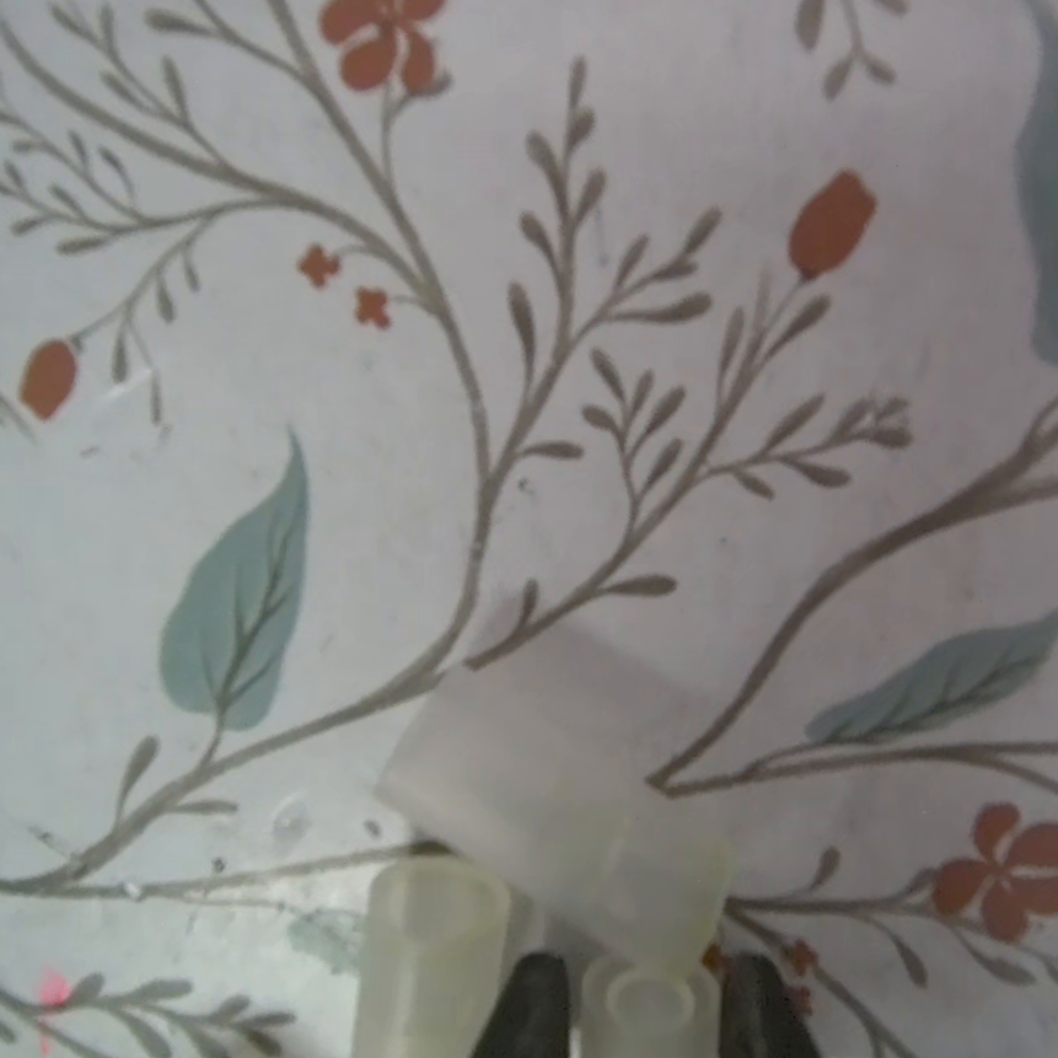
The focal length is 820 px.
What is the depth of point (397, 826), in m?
0.098
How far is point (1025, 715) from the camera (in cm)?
9.0
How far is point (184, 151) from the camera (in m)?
0.086
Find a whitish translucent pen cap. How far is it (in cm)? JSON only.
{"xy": [510, 777], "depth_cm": 9.1}
